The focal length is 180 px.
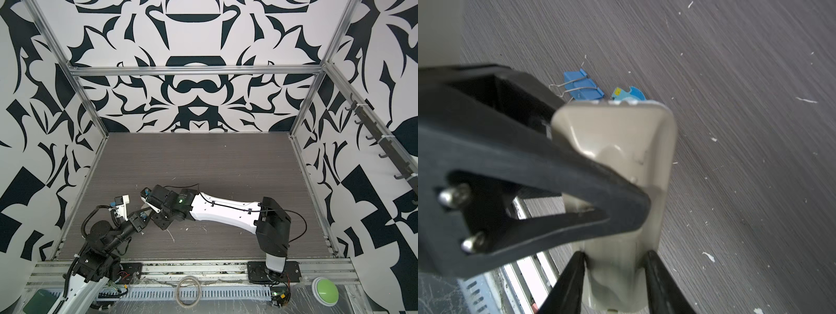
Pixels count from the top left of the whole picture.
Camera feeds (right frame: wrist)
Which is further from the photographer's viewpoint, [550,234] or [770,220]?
[770,220]

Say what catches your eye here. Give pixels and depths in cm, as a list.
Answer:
- remote control (620,152): 6.2 cm
- blue binder clip (582,83): 24.1 cm
- blue googly-eyed owl toy (627,93): 22.7 cm

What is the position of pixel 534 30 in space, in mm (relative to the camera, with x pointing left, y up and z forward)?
(142, 181, 261)

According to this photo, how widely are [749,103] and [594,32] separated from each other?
0.23 meters

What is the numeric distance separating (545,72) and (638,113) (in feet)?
0.82

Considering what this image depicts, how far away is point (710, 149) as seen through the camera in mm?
230

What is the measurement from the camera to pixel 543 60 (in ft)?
0.84

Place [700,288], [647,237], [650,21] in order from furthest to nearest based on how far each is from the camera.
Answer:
[650,21] > [700,288] > [647,237]

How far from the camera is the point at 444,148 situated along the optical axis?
0.04 metres

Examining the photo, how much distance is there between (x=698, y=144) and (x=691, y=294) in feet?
0.56

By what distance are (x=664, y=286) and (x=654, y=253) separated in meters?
0.02

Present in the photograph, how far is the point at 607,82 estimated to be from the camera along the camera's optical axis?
0.25 metres

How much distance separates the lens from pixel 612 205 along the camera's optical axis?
0.06 meters

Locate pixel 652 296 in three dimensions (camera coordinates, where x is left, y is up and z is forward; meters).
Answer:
(-0.011, -0.058, 0.078)

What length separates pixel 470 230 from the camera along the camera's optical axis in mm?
56

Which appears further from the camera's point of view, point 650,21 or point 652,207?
point 650,21

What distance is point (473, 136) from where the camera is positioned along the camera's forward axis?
4.3cm

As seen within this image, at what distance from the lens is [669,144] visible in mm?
67
